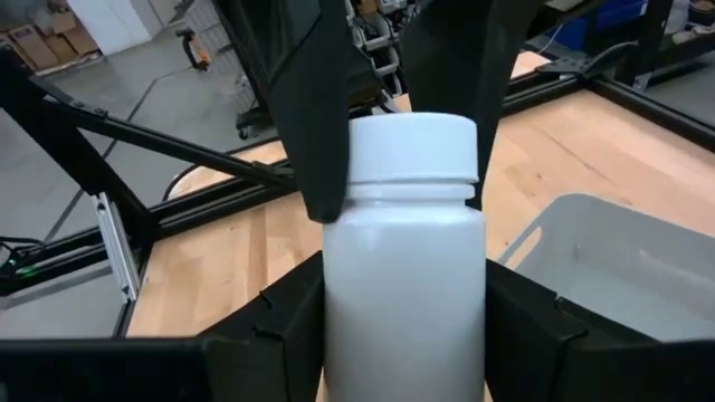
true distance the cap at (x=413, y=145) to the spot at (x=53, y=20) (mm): 5994
